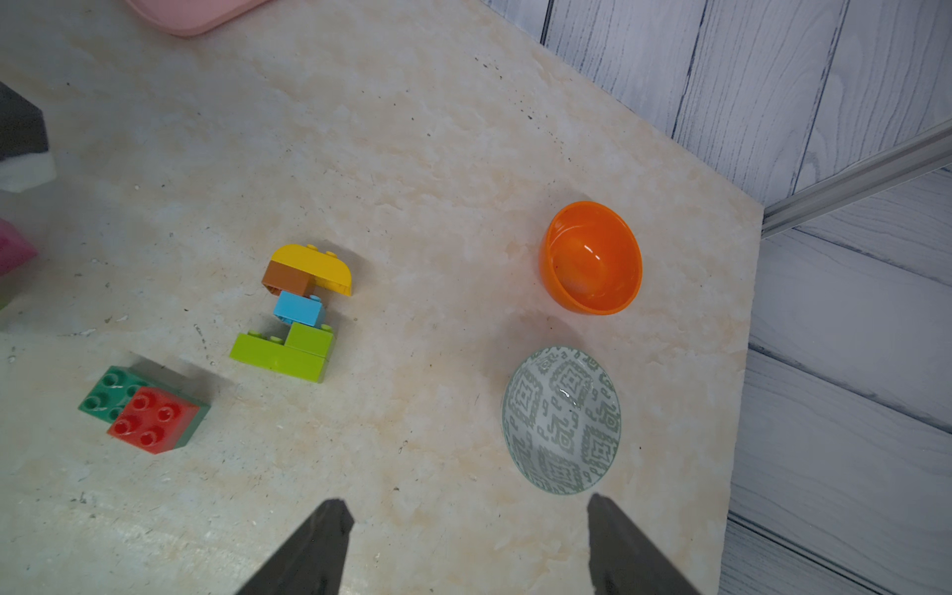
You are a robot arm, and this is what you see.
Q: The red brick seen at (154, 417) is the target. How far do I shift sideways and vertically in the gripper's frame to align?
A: Left 21.2 centimeters and down 6.8 centimeters.
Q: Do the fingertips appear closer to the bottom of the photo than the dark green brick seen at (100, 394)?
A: Yes.
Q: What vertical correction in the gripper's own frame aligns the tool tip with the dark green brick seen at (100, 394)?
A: Down 5.9 centimeters.
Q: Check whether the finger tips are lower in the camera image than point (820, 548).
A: No.
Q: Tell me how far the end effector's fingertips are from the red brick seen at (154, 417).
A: 24.7 centimeters.
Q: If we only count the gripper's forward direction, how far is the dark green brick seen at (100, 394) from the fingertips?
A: 11.8 centimeters.
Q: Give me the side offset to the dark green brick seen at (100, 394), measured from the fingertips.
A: Left 25.5 centimeters.
